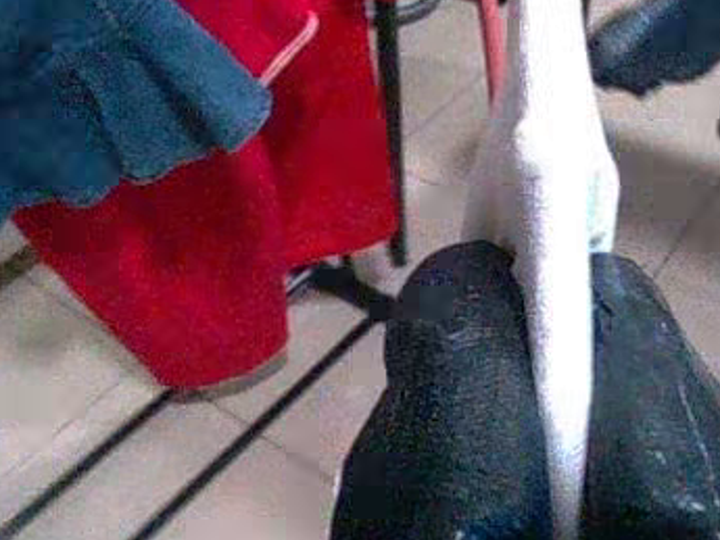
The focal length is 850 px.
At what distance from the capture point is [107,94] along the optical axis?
70.4 centimetres

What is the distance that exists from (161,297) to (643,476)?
3.119 ft

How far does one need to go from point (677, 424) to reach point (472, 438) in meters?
0.015

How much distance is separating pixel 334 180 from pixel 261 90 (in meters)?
0.332

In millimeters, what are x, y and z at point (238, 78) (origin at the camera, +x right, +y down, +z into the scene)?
(-94, -150, 673)

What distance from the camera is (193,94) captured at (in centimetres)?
66.6

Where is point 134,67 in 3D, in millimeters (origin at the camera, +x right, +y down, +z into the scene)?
(-174, -158, 678)

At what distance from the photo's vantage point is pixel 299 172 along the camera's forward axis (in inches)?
39.01

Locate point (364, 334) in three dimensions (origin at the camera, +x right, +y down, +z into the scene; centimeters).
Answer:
(0.7, 9.3, 124.6)

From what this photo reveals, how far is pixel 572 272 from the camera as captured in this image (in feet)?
0.226

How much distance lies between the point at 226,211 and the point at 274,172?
0.098m

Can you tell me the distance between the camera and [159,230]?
36.06 inches

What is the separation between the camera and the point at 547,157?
73mm

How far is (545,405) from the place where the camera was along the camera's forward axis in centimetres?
6.6

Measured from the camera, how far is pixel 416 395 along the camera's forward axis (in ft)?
0.215

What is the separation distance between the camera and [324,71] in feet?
3.001
